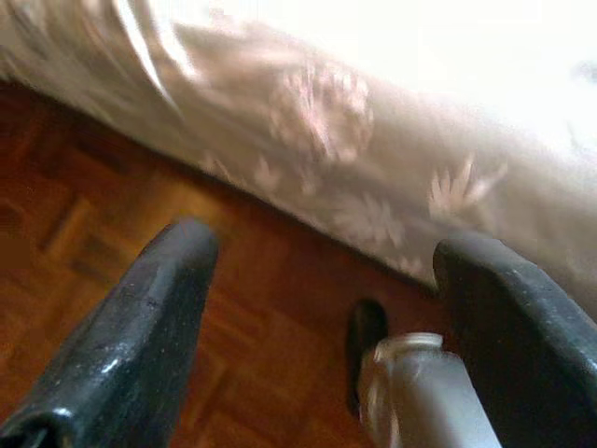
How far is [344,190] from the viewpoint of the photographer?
325 millimetres

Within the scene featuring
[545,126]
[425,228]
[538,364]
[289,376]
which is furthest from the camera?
[289,376]

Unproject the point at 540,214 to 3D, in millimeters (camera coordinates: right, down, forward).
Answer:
(171, -7, 266)

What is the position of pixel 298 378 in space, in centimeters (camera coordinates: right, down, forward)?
(-0.5, 27.0, 65.2)

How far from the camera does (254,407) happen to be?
65.2cm

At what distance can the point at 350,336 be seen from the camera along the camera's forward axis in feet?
2.088

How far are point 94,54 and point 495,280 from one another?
353mm

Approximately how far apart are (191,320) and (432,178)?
0.239 meters

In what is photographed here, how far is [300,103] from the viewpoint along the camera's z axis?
0.920 feet

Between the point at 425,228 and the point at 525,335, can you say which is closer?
the point at 525,335

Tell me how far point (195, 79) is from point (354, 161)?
0.459ft

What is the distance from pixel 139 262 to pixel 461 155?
247 millimetres

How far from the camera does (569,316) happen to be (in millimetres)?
62

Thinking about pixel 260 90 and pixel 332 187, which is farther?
pixel 332 187

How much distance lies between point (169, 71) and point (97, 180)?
630 mm

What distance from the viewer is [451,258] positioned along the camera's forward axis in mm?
95

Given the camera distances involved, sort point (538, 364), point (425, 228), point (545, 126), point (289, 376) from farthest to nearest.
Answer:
point (289, 376), point (425, 228), point (545, 126), point (538, 364)

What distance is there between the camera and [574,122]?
0.259m

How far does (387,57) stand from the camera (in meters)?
0.268

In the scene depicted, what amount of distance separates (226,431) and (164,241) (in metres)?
0.673

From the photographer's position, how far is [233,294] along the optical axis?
0.670 meters

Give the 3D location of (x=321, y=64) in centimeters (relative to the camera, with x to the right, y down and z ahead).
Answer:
(1.5, -11.5, 27.1)

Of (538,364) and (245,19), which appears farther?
(245,19)
